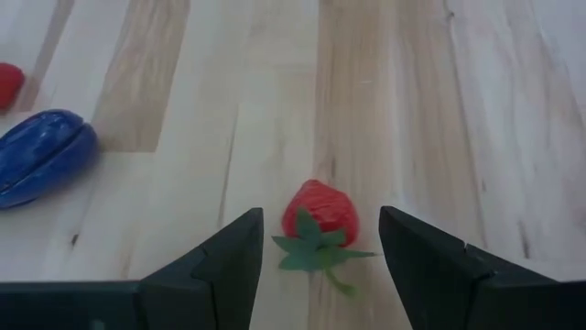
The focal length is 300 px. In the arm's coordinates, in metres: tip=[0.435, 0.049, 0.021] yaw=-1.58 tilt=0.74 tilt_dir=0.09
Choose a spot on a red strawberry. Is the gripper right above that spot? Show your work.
Red strawberry: at (320, 215)
Where the gripper would land: (323, 220)
Error right in the picture ≈ -0.001 m
Error up in the picture ≈ 0.002 m
Picture right, in the arm's axes = (cos(yaw), sin(yaw)) = (cos(-1.58), sin(-1.58)) = (-0.009, -1.000)
Picture up, in the arm's axes = (-sin(yaw), cos(yaw)) = (1.000, -0.009)
Move = error right × picture right + error up × picture up = -0.001 × (-0.009, -1.000) + 0.002 × (1.000, -0.009) = (0.002, 0.001) m
Target = tip + move = (0.435, 0.049) + (0.002, 0.001) = (0.437, 0.050) m
Length of the move = √(0.002² + 0.001²) = 0.002 m
Lined up (within 0.02 m)? 0.002 < 0.02, so yes
